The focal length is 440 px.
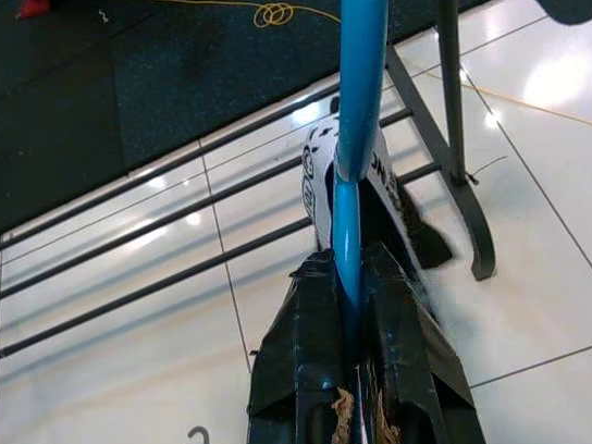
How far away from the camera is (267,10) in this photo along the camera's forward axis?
3.386ft

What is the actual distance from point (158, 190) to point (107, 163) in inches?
6.33

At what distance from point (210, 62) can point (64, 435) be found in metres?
0.826

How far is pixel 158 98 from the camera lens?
1046 millimetres

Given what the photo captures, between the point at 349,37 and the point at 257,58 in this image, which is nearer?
the point at 349,37

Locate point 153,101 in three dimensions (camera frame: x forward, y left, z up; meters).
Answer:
(1.046, 0.338, 0.286)

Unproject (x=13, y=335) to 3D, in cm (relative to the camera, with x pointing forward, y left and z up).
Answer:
(94.3, 59.8, -24.1)

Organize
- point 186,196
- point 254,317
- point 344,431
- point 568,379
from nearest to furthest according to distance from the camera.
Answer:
point 344,431 < point 568,379 < point 254,317 < point 186,196

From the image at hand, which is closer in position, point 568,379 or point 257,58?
point 568,379

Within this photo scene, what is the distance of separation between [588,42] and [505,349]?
56.9 centimetres

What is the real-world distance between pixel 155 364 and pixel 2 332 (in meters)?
0.402

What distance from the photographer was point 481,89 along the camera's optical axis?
0.808 m

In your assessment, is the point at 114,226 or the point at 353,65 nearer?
the point at 353,65

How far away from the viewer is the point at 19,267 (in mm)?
1008

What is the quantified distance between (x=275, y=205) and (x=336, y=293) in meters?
0.780

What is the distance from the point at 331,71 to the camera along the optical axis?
0.921m

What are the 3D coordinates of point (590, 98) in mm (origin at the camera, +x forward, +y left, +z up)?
(740, -501, 210)

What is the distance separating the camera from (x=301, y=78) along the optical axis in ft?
3.055

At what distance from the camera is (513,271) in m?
0.676

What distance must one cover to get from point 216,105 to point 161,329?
0.490 meters

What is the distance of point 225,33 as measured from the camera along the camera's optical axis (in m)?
1.050

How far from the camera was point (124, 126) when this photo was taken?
41.26 inches

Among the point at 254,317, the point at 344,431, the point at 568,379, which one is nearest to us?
the point at 344,431
